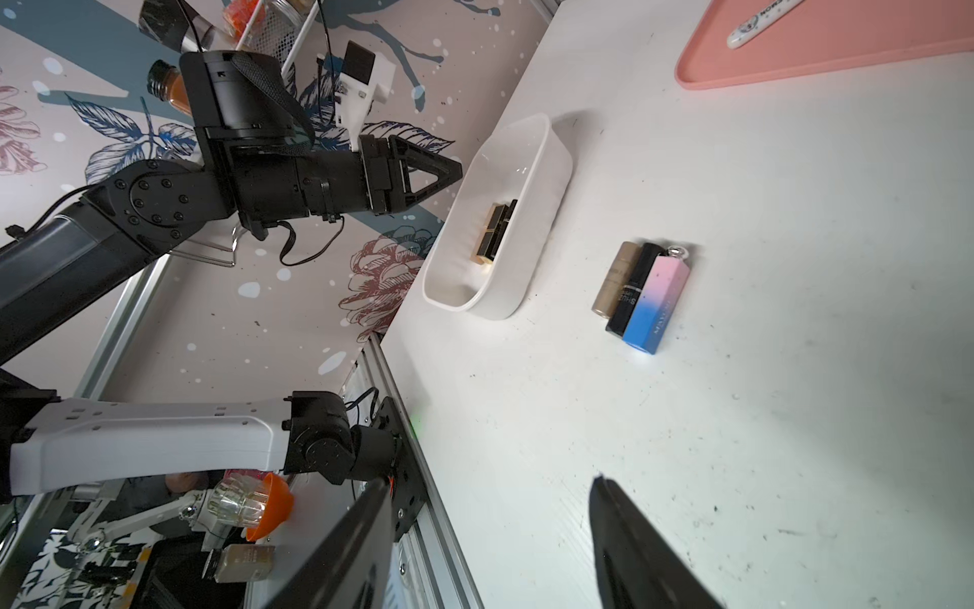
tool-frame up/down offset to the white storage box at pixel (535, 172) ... 0.04 m up
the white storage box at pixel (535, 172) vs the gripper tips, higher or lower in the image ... higher
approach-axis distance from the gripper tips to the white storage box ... 0.33 m
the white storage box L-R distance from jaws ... 0.05 m right
